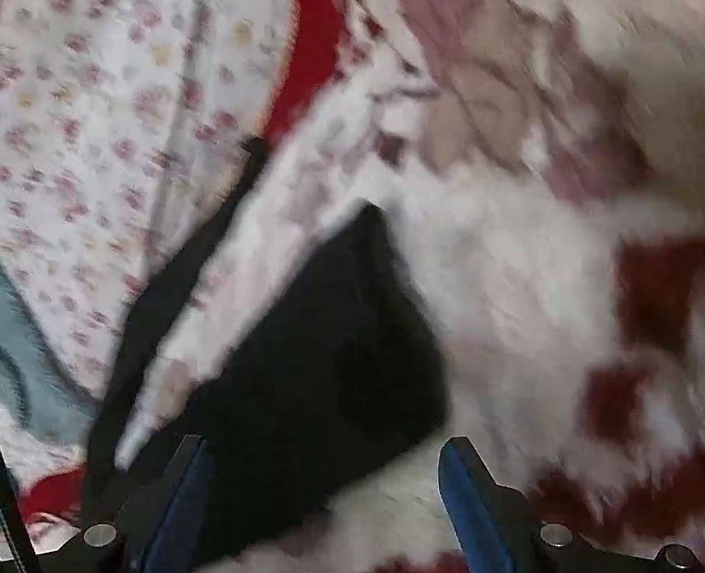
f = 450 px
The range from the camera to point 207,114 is 17.7 inches.
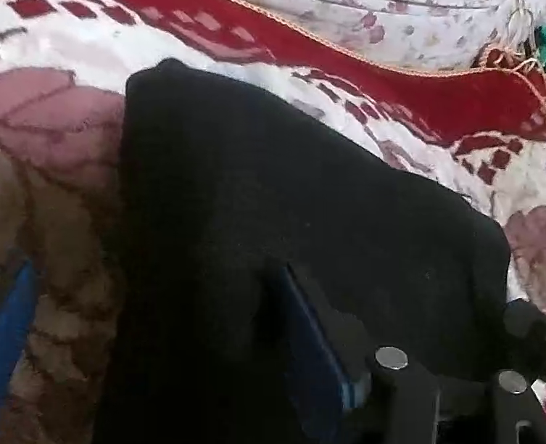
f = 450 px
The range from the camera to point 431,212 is 8.0 inches.
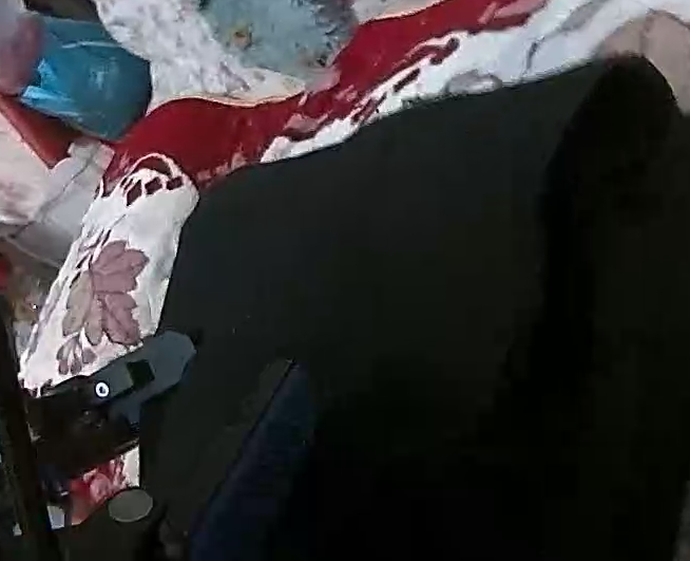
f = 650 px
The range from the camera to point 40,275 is 65.9 inches.
